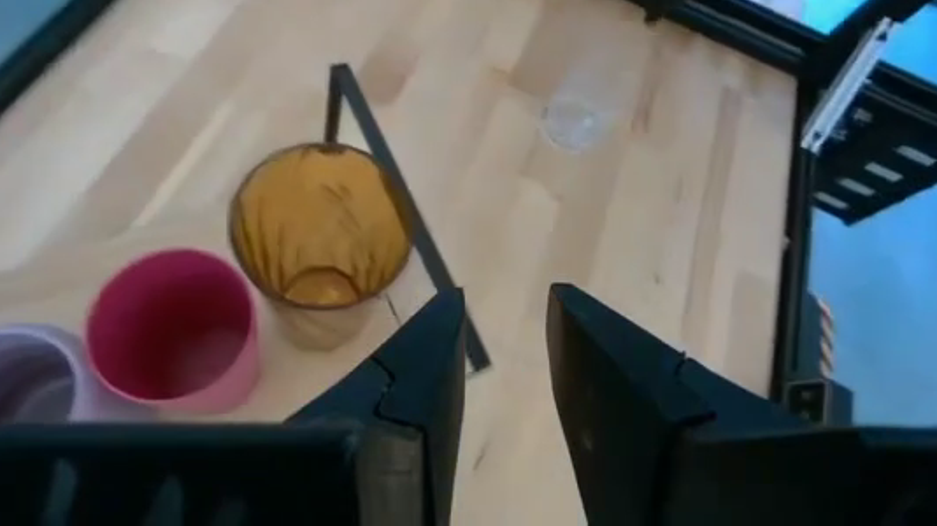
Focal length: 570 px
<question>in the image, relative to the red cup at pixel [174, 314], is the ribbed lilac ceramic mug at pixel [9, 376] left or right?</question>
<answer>left</answer>
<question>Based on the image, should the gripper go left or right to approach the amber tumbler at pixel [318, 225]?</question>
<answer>left</answer>
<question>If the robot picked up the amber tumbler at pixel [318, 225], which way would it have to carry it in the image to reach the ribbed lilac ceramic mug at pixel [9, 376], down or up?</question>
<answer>down</answer>
